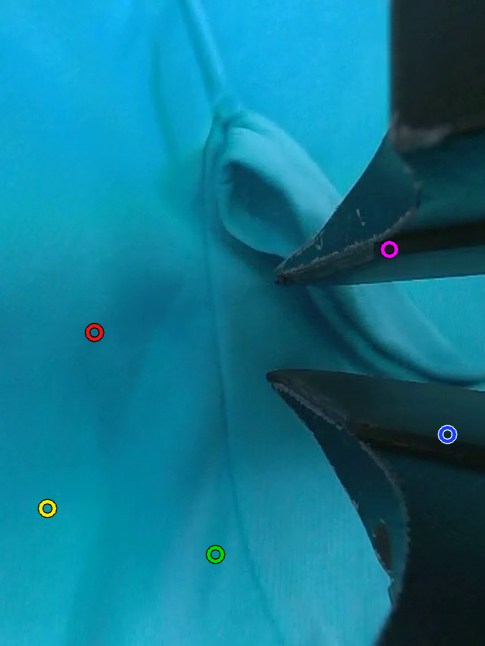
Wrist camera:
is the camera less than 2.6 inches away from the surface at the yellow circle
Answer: no
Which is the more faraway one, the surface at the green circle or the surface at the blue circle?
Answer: The surface at the green circle, it's more distant.
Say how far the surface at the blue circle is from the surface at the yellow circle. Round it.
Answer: roughly 4 inches
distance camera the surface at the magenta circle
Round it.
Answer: About 3 inches from the camera.
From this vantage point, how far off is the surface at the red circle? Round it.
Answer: The camera is 6 inches from the surface at the red circle.
